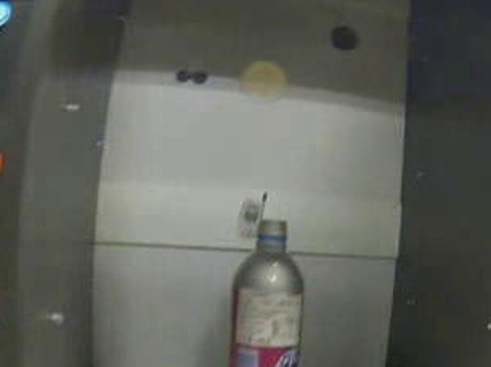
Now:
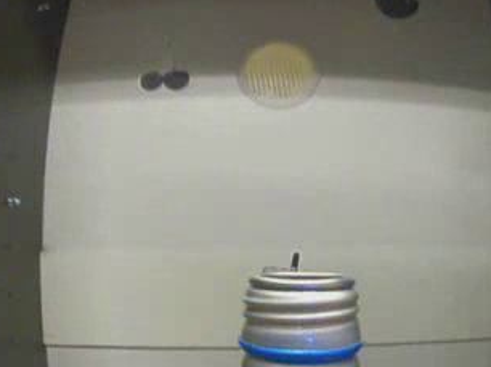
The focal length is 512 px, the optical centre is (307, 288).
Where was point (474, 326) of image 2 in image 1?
[374, 248]
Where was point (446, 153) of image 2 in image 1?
[365, 140]
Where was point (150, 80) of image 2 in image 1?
[181, 76]
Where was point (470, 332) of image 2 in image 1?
[372, 252]
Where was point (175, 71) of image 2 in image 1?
[198, 71]
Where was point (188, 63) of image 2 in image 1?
[207, 66]
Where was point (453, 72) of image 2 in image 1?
[375, 88]
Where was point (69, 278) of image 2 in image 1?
[117, 199]
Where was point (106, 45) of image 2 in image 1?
[153, 46]
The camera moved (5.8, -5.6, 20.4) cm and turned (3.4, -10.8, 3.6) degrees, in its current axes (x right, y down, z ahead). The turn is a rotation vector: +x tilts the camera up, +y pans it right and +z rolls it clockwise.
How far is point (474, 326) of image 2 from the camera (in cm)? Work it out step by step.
Match in image 1: (374, 248)
Lens distortion: too large to triangulate
Depth by eye ≈ 34.5 cm
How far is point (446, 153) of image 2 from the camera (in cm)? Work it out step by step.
Match in image 1: (365, 140)
Lens distortion: too large to triangulate
Depth by eye ≈ 34.8 cm
